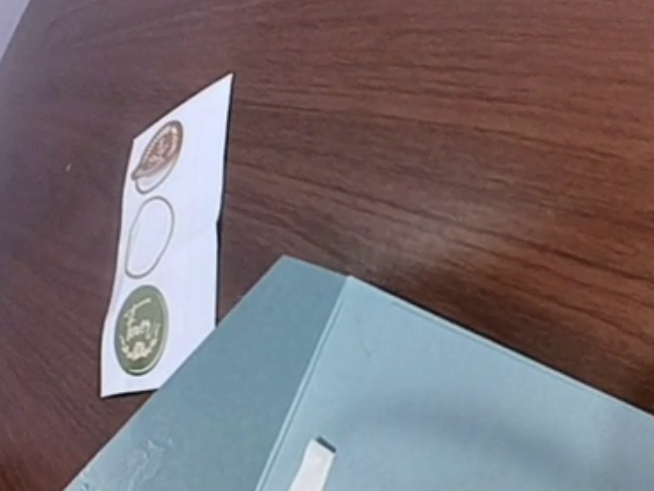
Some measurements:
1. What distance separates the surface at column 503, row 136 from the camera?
Its depth is about 13.5 cm.
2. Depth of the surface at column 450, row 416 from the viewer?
I'd estimate 12.1 cm.
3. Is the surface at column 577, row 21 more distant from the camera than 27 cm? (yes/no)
No.
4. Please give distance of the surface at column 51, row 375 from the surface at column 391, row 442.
Roughly 19.1 cm in a straight line.
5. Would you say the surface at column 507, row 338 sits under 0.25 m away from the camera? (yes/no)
Yes.
